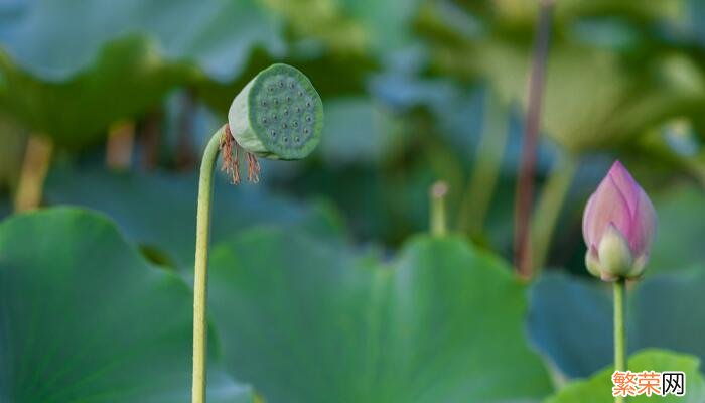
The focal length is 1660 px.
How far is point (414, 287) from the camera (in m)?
2.135
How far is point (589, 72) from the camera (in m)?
2.999
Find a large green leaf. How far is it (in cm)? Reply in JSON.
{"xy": [176, 209], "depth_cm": 269.4}
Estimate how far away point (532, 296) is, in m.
2.082
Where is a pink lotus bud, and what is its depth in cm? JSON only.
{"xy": [617, 227], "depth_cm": 150.6}
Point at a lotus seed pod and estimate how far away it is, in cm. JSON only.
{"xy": [277, 114], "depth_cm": 137.8}
